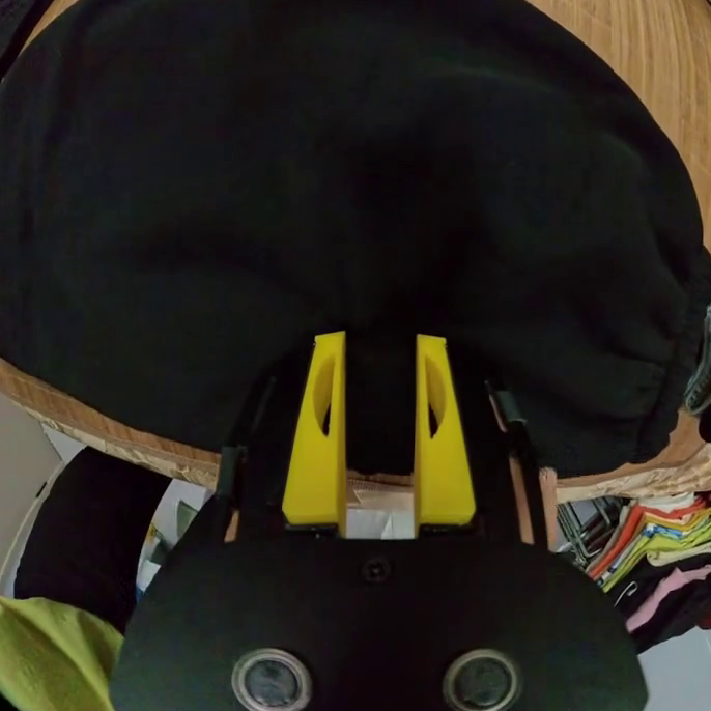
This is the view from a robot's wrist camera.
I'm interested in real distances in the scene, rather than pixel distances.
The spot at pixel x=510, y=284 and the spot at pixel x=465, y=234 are 3.0cm apart.
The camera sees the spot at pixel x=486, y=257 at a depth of 10.8cm.
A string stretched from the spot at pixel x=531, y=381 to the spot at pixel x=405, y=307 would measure 7.5cm.
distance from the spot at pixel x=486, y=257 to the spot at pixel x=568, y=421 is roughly 10.8cm
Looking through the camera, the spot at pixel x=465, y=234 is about 10.6cm away.
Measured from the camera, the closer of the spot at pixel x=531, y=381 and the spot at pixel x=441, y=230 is the spot at pixel x=441, y=230.
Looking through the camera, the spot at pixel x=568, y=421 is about 13.5cm away.
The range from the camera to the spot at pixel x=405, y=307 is 12.5cm.
